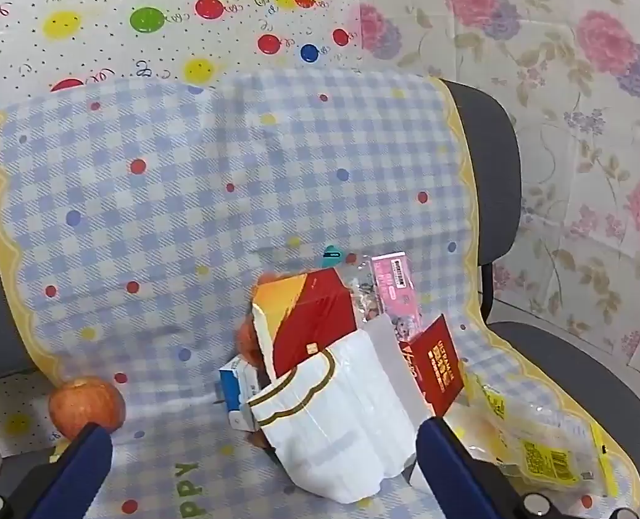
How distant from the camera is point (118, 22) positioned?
0.395m

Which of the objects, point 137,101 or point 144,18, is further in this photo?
point 144,18

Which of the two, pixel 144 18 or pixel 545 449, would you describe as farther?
pixel 144 18

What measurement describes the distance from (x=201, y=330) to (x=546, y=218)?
59.5 cm

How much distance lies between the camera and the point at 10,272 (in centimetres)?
27.0

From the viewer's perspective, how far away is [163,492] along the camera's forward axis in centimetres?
25.9

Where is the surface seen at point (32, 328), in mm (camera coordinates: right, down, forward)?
(-277, 57, 287)

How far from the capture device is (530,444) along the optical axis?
0.962ft

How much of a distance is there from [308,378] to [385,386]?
0.062 metres

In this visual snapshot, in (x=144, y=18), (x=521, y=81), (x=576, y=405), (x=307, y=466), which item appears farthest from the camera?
(x=521, y=81)

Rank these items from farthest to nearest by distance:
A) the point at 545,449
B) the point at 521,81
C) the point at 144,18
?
the point at 521,81 > the point at 144,18 > the point at 545,449

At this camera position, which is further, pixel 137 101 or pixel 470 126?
pixel 470 126

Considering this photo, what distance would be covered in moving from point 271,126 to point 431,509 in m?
0.392

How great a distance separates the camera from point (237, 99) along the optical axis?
36.9 centimetres

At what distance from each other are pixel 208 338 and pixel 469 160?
1.362ft

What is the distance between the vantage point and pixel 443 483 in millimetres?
86

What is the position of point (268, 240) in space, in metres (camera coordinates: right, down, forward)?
(-0.054, -0.021, 0.401)

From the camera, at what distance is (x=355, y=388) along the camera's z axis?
0.881 ft

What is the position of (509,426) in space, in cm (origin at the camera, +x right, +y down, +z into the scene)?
(18.8, 14.9, 30.7)

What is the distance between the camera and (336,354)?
10.73 inches

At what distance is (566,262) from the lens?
583 millimetres

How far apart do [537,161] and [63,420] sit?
77.8 cm

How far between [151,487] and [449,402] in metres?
0.288
